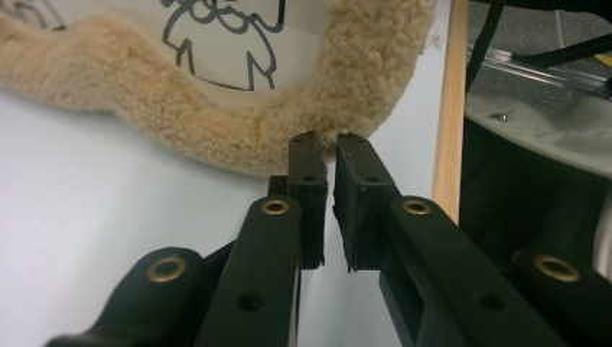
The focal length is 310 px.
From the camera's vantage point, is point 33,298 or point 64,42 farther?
point 64,42

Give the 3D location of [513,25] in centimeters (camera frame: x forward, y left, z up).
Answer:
(122.3, -81.5, 58.4)

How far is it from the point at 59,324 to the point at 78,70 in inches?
4.05

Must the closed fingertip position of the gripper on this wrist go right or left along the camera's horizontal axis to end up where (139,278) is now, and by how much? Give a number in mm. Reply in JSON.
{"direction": "left", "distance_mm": 36}

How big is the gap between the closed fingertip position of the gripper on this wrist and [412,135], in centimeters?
7.3

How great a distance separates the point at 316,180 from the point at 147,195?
0.09m

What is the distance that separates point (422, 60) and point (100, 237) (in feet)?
0.61

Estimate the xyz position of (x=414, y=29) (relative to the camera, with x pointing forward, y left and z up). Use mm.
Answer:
(96, -33, 44)

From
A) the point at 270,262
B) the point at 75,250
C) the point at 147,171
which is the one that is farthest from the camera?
the point at 147,171

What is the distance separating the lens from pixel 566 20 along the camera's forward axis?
1.24 metres

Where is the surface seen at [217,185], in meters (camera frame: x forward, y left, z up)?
(0.135, 0.038, -0.005)

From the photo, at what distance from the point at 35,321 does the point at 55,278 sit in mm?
15

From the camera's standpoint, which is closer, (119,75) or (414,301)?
(414,301)

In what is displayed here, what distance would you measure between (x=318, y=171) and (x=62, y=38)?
142 millimetres

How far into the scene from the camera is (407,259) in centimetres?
6.8

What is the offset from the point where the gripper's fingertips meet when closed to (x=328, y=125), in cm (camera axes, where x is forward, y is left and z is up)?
(1.5, -0.4, 1.4)

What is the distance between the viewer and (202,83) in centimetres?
16.1

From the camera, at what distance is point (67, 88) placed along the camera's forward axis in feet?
0.47

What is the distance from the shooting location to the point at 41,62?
0.14 meters

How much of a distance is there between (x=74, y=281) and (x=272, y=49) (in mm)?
141

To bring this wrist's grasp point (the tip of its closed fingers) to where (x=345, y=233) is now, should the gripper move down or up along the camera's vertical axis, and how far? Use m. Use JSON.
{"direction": "down", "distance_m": 0.023}

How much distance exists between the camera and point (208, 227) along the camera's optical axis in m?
0.13

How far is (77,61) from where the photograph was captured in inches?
5.29

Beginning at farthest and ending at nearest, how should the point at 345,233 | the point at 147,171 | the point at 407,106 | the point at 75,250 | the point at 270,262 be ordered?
1. the point at 407,106
2. the point at 147,171
3. the point at 75,250
4. the point at 345,233
5. the point at 270,262

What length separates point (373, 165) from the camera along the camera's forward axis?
9.2 centimetres

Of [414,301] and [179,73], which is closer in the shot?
[414,301]

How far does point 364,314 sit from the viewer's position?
0.12 m
